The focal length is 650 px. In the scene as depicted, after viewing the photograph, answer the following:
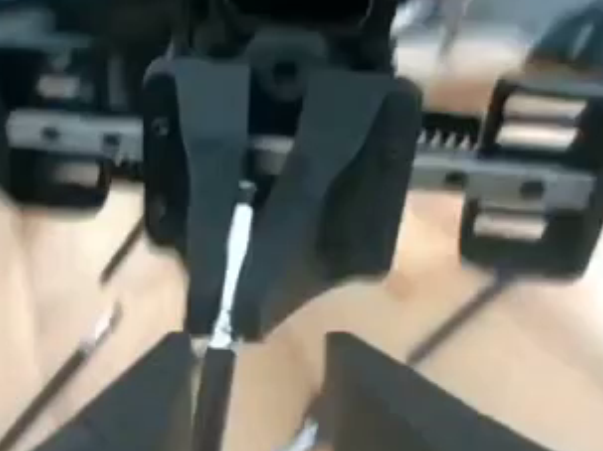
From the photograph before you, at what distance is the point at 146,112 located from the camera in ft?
0.565

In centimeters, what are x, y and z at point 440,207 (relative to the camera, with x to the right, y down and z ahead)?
(9.5, -1.2, 47.4)

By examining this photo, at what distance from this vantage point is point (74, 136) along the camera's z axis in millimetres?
190

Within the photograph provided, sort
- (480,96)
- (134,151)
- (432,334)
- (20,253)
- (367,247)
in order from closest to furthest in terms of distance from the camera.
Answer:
(367,247)
(134,151)
(432,334)
(20,253)
(480,96)

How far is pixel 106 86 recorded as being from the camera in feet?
0.646

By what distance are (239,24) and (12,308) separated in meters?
0.308

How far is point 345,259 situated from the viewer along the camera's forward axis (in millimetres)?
163

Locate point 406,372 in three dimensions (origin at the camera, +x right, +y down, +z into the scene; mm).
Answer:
(14, 20, 91)

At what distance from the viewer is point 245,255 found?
12.8 centimetres

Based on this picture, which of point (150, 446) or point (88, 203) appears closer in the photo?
point (150, 446)

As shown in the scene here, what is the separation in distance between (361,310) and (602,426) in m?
0.133

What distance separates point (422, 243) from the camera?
441 millimetres

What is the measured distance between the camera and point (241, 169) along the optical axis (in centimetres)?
14.5

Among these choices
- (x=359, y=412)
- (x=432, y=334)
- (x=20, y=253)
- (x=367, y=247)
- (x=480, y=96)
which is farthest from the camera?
(x=480, y=96)

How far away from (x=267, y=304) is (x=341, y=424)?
3.5 cm

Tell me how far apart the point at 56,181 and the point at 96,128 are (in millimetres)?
27

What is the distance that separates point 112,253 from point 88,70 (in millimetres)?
283

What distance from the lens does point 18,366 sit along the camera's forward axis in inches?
14.35

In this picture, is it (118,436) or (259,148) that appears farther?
(259,148)

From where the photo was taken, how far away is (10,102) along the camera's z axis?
19.1 centimetres

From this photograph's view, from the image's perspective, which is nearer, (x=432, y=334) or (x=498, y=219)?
(x=498, y=219)

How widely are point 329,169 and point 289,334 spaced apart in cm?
23.6

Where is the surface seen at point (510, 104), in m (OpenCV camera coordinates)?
(0.055, -0.033, 0.187)
